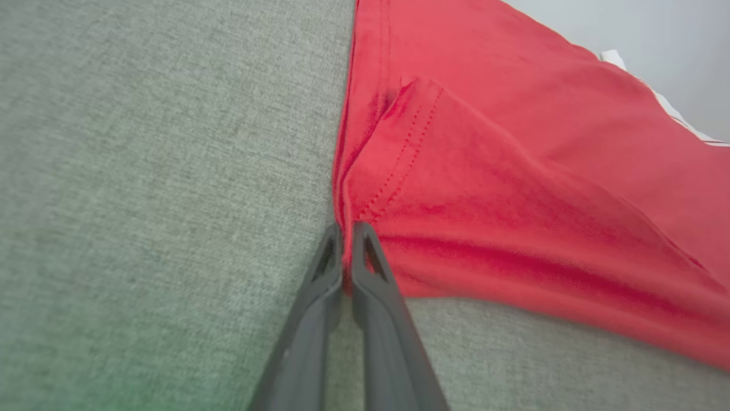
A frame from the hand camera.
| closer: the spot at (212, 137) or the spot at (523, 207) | the spot at (212, 137) |
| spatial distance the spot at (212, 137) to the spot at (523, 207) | 12.2 cm |
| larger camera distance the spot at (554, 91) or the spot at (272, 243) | the spot at (554, 91) |
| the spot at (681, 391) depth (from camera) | 13.5 cm |
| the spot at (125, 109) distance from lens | 9.4 cm |
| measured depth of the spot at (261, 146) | 10.7 cm |
